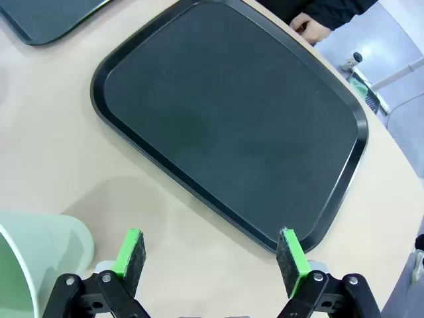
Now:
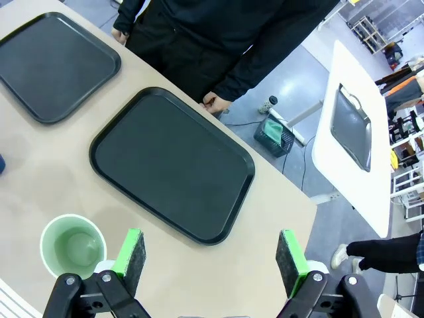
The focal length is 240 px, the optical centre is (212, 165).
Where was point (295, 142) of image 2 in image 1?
[379, 109]
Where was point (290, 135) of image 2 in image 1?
[374, 100]
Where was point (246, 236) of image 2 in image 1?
[346, 238]
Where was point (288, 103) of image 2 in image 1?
[371, 65]
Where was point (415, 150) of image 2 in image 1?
out of view
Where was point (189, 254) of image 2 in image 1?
[254, 266]
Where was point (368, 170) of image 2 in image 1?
out of view
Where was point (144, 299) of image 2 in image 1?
out of view
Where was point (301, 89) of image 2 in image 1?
[385, 51]
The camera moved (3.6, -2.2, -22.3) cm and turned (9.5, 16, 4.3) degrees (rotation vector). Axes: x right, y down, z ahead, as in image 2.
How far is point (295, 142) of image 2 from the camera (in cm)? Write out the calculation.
Match in image 1: (379, 109)
Lens distortion: too large to triangulate
Depth ≈ 201.8 cm
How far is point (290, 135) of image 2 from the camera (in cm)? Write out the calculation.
Match in image 1: (374, 100)
Lens distortion: too large to triangulate
Depth ≈ 191.2 cm
